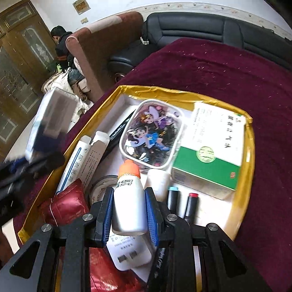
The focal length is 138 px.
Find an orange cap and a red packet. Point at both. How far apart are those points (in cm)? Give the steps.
Orange cap: pixel (129, 169), depth: about 12.8 cm
Red packet: pixel (67, 208), depth: about 14.6 cm
Offset across the image: about 9.1 cm
Depth offset = 14.6 - 12.8 = 1.8 cm
Distance = sqrt(offset across the image^2 + depth offset^2) = sqrt(9.1^2 + 1.8^2) = 9.3 cm
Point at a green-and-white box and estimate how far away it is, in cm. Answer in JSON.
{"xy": [210, 153], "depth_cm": 11.9}
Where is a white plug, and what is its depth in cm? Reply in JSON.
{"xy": [129, 251], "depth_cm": 10.9}
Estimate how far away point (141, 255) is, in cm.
10.5
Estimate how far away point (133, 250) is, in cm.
10.9
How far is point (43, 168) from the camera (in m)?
0.106
